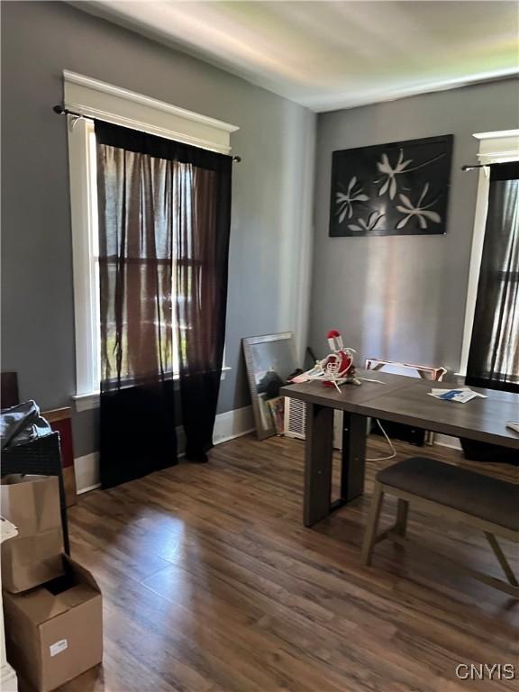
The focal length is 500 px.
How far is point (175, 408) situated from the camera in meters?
3.45

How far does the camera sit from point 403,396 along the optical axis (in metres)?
2.50

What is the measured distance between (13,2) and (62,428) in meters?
2.14

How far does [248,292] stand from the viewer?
3975 mm

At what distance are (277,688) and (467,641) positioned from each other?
2.45ft

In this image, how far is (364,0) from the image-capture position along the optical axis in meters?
2.49

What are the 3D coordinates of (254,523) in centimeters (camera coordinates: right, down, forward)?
(-3, 94, 267)

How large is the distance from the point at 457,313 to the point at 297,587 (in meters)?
2.48

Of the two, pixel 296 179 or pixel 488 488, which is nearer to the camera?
pixel 488 488

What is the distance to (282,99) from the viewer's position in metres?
4.02

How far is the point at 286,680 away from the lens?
166cm

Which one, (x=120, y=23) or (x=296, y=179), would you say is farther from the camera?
(x=296, y=179)

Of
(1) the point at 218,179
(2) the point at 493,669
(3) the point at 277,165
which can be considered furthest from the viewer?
(3) the point at 277,165

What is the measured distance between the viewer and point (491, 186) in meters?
3.52

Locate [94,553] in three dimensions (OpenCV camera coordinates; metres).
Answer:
(-0.77, 0.97, 2.36)

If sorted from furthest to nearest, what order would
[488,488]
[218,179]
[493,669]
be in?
[218,179] > [488,488] > [493,669]

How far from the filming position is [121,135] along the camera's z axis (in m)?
2.82

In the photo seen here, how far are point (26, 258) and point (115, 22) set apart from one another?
1.42 metres

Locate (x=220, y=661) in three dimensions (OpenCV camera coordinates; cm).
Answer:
(-13, 109, 173)

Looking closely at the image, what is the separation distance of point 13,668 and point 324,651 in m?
1.05

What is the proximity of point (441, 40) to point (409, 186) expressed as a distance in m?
1.11

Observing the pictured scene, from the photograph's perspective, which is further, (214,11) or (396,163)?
(396,163)

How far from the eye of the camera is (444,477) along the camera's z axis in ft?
7.27
